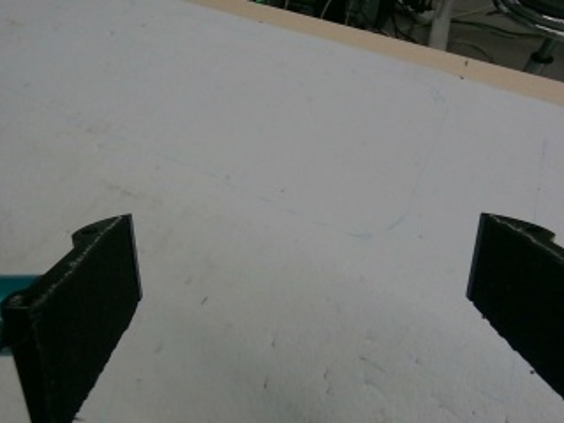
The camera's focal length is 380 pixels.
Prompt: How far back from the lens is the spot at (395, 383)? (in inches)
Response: About 6.9 inches

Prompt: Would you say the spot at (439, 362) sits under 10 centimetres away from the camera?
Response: No

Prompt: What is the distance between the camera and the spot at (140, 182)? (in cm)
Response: About 24.9 centimetres

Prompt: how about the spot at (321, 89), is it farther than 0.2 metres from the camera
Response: Yes

